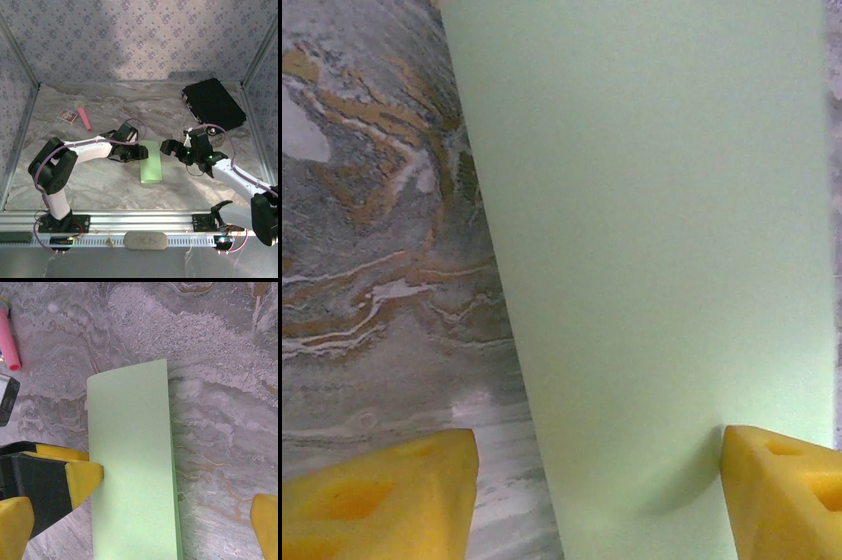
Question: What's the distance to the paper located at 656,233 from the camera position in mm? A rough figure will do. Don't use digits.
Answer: eighty-one millimetres

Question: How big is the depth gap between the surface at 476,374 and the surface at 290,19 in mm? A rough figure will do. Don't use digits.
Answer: twenty-eight millimetres

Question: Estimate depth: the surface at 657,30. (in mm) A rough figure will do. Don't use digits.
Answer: seventy-three millimetres

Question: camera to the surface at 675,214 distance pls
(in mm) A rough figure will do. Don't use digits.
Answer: eighty-two millimetres

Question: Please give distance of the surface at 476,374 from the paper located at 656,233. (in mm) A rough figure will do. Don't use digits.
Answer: fifty-one millimetres

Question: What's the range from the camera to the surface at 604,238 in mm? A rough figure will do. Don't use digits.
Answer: seventy-nine millimetres

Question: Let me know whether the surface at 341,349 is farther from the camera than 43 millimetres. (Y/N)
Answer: Y

